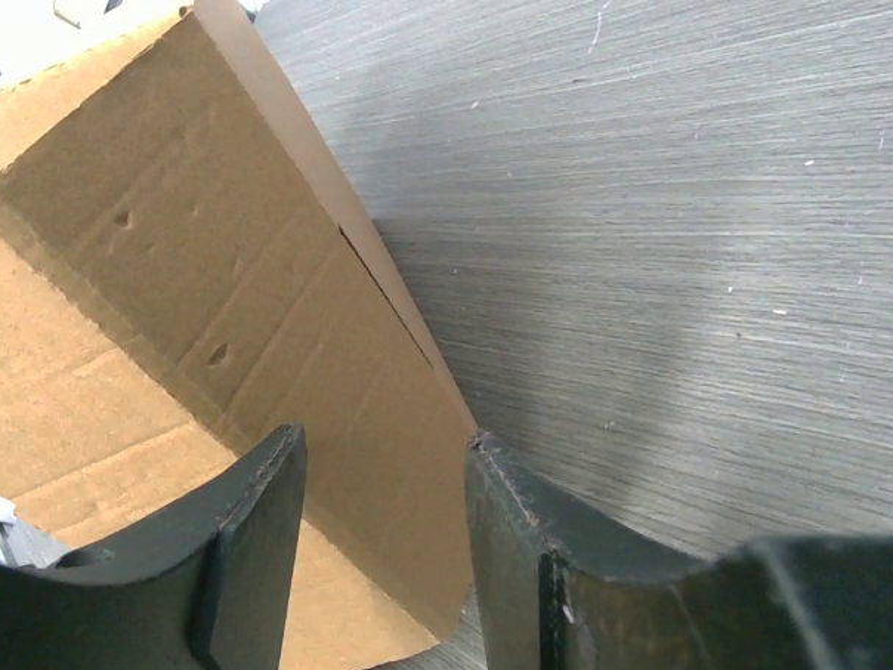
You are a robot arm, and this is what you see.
Question: What is the current distance between the fingertips and the cardboard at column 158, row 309?
Answer: 5.7 centimeters

